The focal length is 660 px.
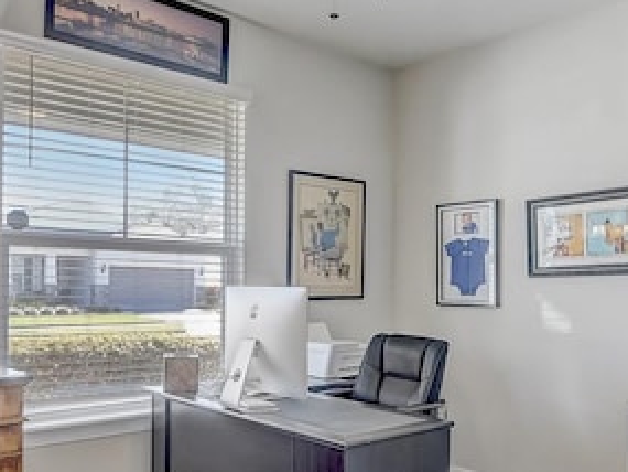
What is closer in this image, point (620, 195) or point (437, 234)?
point (620, 195)

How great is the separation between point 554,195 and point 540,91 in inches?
24.8

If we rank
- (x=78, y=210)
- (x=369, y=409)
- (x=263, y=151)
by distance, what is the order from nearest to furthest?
(x=369, y=409) → (x=78, y=210) → (x=263, y=151)

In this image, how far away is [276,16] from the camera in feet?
12.7

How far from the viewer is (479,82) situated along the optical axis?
4.23m

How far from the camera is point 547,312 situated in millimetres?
3766

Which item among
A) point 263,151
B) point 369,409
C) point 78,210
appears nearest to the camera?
point 369,409

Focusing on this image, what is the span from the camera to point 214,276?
12.4 feet

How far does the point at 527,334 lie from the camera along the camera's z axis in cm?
386

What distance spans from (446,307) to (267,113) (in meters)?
1.71

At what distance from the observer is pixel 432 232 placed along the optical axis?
445 centimetres

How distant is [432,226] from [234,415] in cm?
223

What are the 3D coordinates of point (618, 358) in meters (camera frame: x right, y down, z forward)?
(1.63, 0.66, 3.42)

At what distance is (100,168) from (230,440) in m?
1.53

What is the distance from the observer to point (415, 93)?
182 inches

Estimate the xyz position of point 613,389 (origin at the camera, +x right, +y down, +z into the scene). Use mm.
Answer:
(1608, 823, 3428)

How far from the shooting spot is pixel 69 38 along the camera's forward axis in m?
3.28

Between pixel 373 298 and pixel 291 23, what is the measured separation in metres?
1.88

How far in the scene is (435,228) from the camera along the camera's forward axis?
444 centimetres

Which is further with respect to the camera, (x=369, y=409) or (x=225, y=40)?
(x=225, y=40)

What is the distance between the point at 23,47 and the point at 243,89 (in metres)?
1.20

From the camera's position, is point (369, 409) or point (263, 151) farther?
point (263, 151)

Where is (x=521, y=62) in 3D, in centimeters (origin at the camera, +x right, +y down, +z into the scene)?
(126, -104, 400)
